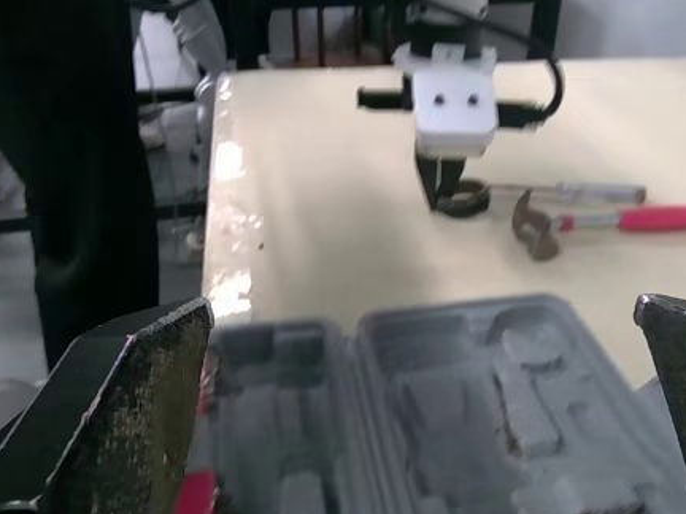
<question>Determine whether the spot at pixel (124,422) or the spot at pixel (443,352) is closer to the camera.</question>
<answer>The spot at pixel (124,422).</answer>
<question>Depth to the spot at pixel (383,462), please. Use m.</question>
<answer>0.26 m.</answer>
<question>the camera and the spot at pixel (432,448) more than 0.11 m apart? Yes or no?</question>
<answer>Yes.</answer>
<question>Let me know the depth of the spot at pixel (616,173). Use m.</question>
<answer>0.49 m.</answer>
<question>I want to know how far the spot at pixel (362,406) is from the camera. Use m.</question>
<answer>0.28 m.</answer>
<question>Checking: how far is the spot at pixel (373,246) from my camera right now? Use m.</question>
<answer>0.42 m.</answer>
